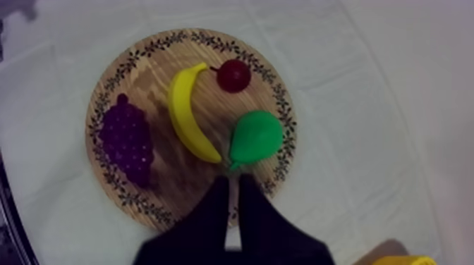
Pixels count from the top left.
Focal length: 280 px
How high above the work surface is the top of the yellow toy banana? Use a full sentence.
The top of the yellow toy banana is 0.035 m above the work surface.

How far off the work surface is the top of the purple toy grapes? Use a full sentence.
Measured up from the work surface, the highest point of the purple toy grapes is at 0.052 m.

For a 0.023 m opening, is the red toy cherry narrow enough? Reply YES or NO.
NO.

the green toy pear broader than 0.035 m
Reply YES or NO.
YES.

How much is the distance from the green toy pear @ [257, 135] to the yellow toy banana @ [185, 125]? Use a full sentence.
Measured in 3D, the distance from the green toy pear @ [257, 135] to the yellow toy banana @ [185, 125] is 0.093 m.

